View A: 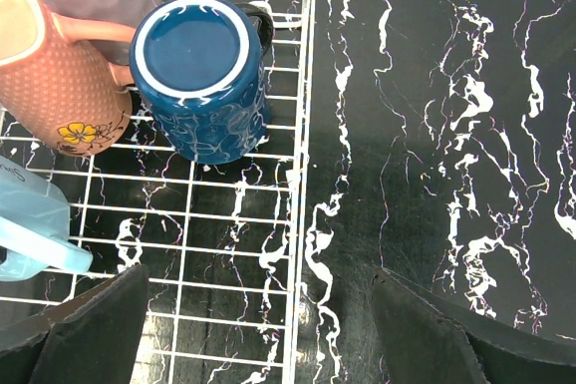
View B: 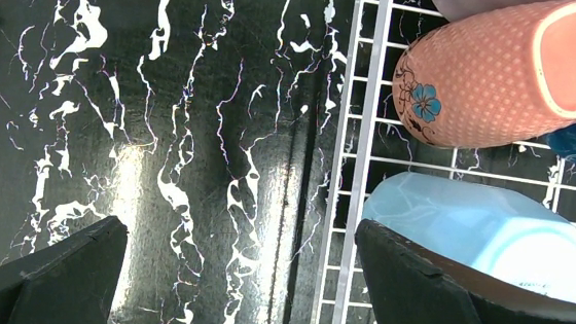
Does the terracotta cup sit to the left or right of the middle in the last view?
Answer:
right
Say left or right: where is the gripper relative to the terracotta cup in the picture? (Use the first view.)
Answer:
right
